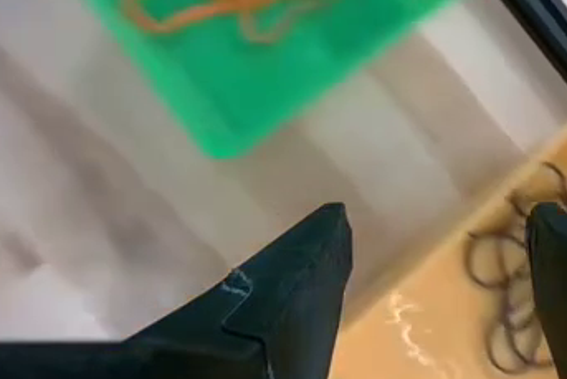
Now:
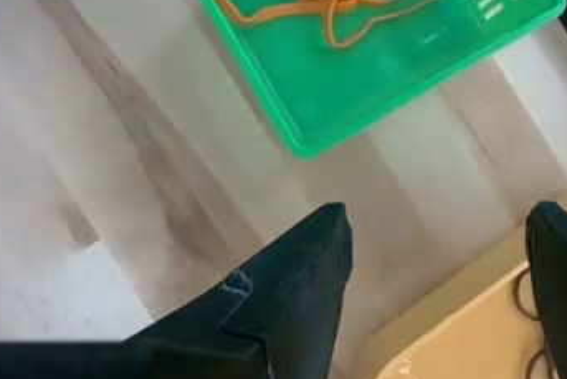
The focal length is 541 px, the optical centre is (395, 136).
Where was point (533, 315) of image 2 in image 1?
[489, 285]
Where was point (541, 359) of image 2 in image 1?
[501, 327]
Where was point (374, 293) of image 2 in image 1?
hidden
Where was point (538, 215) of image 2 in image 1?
on the gripper
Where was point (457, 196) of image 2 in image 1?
[400, 175]
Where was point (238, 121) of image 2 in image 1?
[169, 129]
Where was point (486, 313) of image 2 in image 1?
[441, 287]
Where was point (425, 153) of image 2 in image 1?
[363, 136]
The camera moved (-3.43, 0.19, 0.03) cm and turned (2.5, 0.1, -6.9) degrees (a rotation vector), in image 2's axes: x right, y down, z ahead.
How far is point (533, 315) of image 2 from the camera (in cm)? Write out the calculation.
Match in image 1: (489, 285)
Lens distortion: small
Corrected for the turn = (489, 285) rotated by (-2.5, -0.1, 6.9) degrees = (469, 321)
Shift in x = 469 − 533 = -64 px
Pixels from centre = 469 − 395 = 74 px
Depth = (focal length × move right − pixels from centre × move ahead) / shift = (541 × (-3.43) − 74 × 0.03) / (-64) = (-1855.63 − 2.22) / (-64) = -1857.85 / (-64) = 29.0 cm
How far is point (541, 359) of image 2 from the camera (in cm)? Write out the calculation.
Match in image 1: (501, 327)
Lens distortion: small
Corrected for the turn = (501, 327) rotated by (-2.5, -0.1, 6.9) degrees = (476, 365)
Shift in x = 476 − 541 = -65 px
Pixels from centre = 476 − 395 = 81 px
Depth = (focal length × move right − pixels from centre × move ahead) / shift = (541 × (-3.43) − 81 × 0.03) / (-65) = (-1855.63 − 2.43) / (-65) = -1858.06 / (-65) = 28.6 cm
